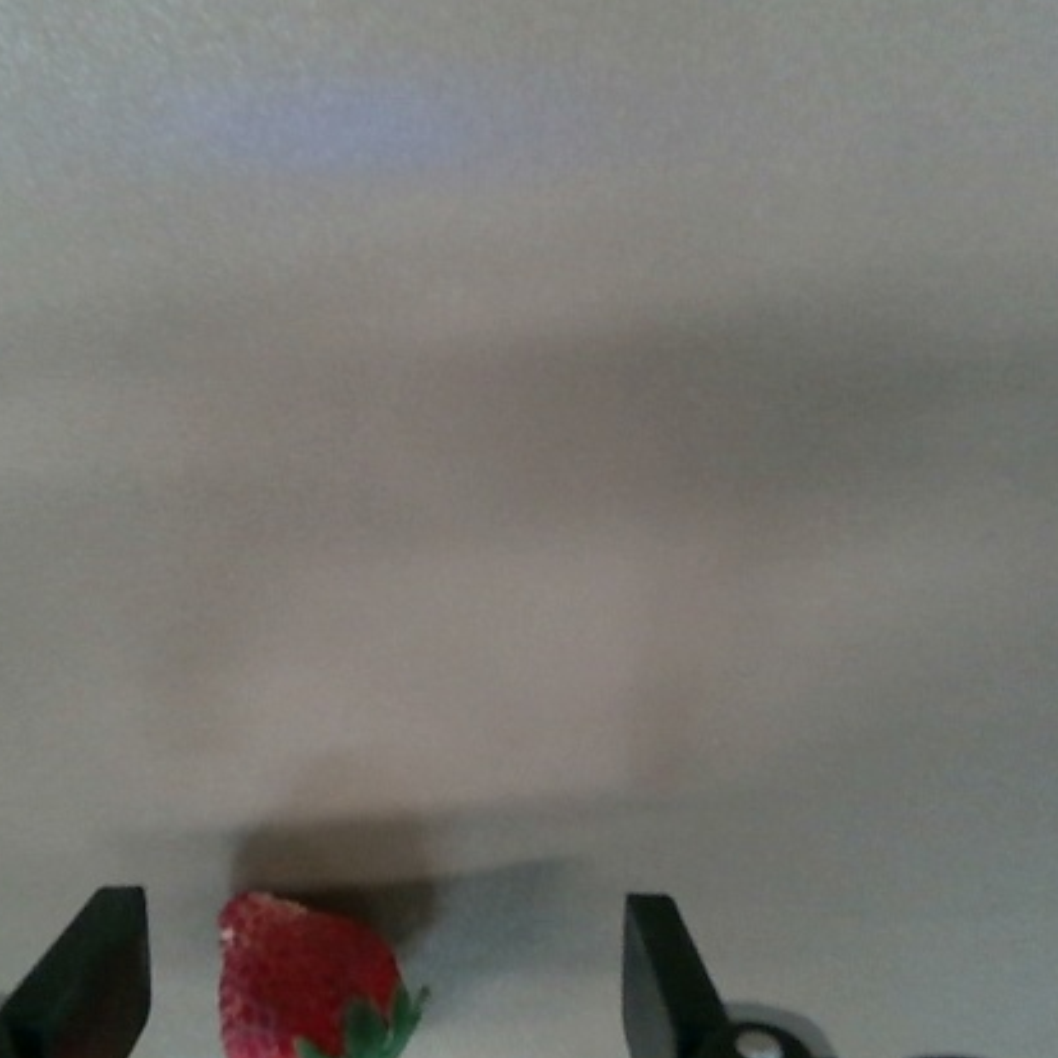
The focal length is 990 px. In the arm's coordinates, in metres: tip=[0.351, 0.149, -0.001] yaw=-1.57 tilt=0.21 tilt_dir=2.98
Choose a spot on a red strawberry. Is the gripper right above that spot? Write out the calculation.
Red strawberry: at (318, 1013)
Going straight down, the gripper lands at: (399, 887)
Error right in the picture ≈ -0.012 m
Error up in the picture ≈ -0.007 m
Picture right, in the arm's axes = (cos(yaw), sin(yaw)) = (cos(-1.57), sin(-1.57)) = (0.001, -1.000)
Picture up, in the arm's axes = (-sin(yaw), cos(yaw)) = (1.000, 0.001)
Move = error right × picture right + error up × picture up = -0.012 × (0.001, -1.000) + (-0.007) × (1.000, 0.001) = (-0.007, 0.012) m
Goal = tip + move = (0.351, 0.149) + (-0.007, 0.012) = (0.344, 0.161) m
Distance to move = √((-0.007)² + 0.012²) = 0.014 m
Lined up (within 0.02 m)? 0.014 < 0.02, so yes
